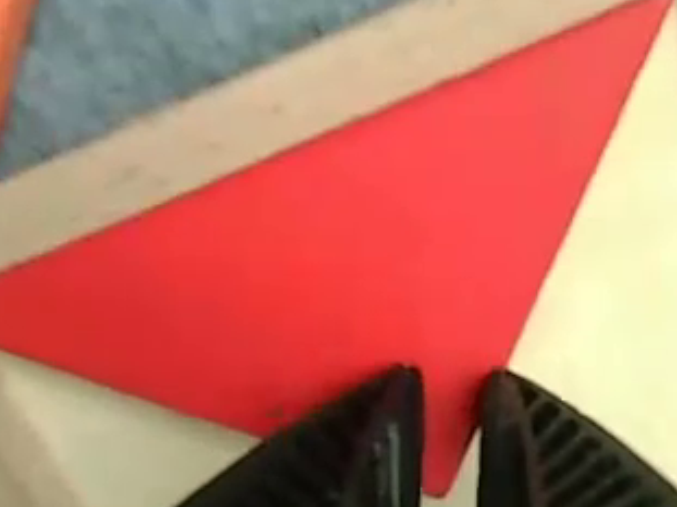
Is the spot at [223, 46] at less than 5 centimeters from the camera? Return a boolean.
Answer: False
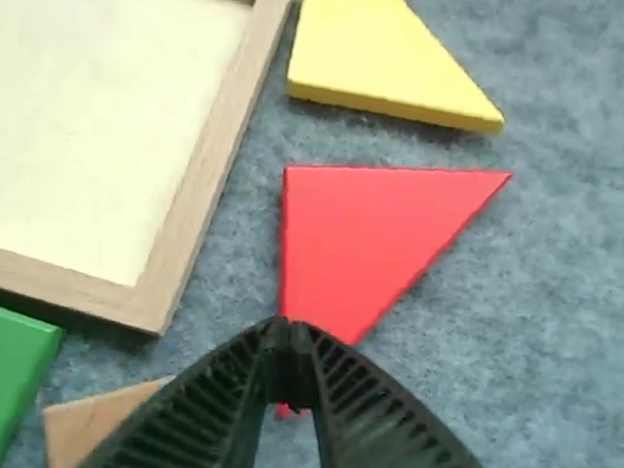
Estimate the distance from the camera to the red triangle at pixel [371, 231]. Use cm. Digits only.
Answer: 14.8
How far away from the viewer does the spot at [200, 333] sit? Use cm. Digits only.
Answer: 14.4
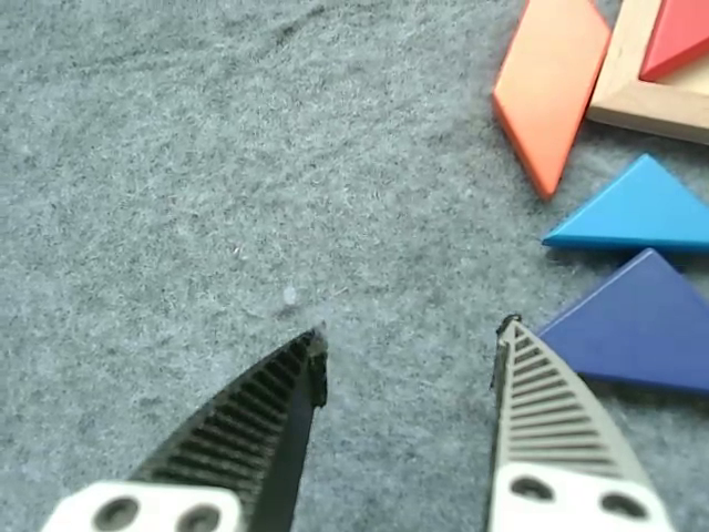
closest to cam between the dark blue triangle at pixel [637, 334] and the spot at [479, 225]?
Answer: dark blue triangle at pixel [637, 334]
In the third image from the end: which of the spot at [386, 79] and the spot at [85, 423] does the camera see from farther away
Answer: spot at [85, 423]
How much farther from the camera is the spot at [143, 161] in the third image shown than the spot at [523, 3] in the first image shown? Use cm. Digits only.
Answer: 7.8
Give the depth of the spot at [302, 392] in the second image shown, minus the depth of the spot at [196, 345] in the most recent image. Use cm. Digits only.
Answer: -5.2
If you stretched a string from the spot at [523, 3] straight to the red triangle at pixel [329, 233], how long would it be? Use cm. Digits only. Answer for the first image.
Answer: 3.6
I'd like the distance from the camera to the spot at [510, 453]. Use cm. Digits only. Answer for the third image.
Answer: 8.2
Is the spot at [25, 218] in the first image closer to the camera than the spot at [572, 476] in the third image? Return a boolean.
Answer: False
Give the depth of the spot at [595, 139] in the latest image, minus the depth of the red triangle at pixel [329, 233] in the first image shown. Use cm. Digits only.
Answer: 2.3
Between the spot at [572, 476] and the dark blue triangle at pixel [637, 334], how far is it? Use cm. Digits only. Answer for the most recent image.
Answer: 6.3
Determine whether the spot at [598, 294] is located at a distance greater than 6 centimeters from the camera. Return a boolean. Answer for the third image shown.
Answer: True
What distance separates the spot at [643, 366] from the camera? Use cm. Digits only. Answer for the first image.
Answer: 12.6
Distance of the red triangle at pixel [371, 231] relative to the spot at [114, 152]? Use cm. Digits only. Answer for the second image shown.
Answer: 7.6
